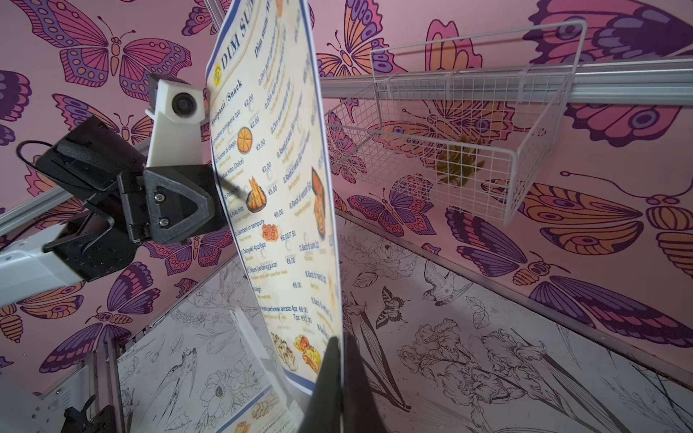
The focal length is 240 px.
(1) In terms of depth, which comes first from the camera: point [585, 342] or point [521, 23]?
Solution: point [521, 23]
(2) What distance is there between point [427, 363] and point [615, 309]? (in m)
Solution: 0.32m
(3) How far does the camera sit from point [615, 309]? (in m)
Solution: 0.40m
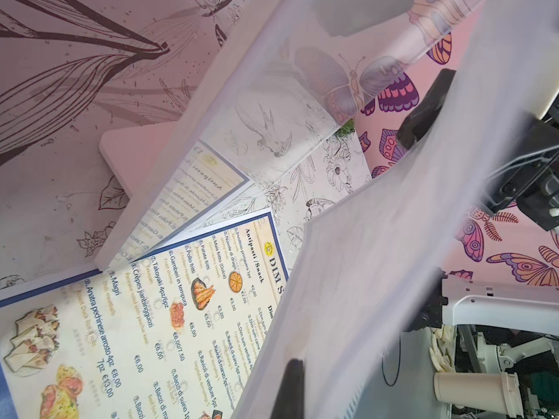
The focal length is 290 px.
(4) In terms of depth, which comes first from the camera: point [443, 347] or point [35, 56]?
Solution: point [35, 56]
(5) What distance is there between point [35, 56] and point [443, 347]? (in m)
Solution: 1.03m
(6) How far does the camera sit from point [103, 155]? (in m)
Solution: 0.26m
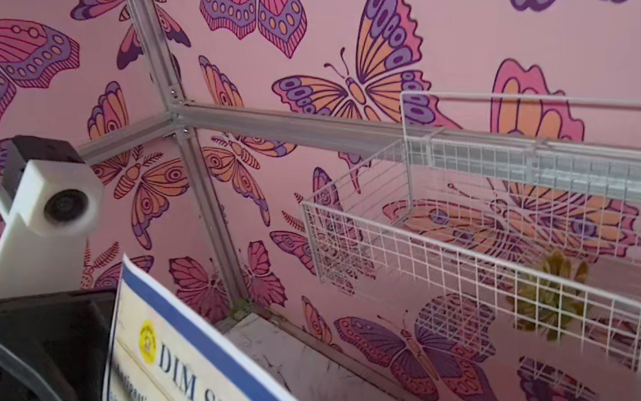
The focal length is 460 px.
(7) In terms of depth, which comes first from the camera: point [251, 192] or point [429, 116]?
Solution: point [429, 116]
(8) What distance is there between point [399, 67] and point [429, 116]? (in m)
Solution: 0.06m
(9) How far does the camera sit from point [264, 34]? (in m)
Solution: 0.64m
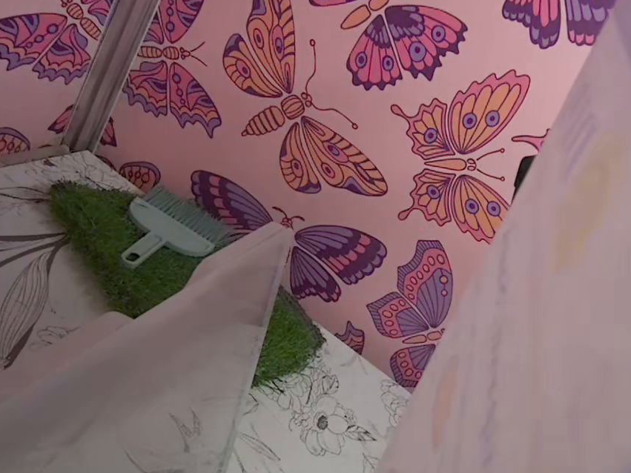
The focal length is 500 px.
(10) What distance is there between point [318, 391] and point [280, 58]? (in m)
Solution: 0.44m
(11) How far does the camera sit from point [313, 124]? (in m)
Solution: 0.76m
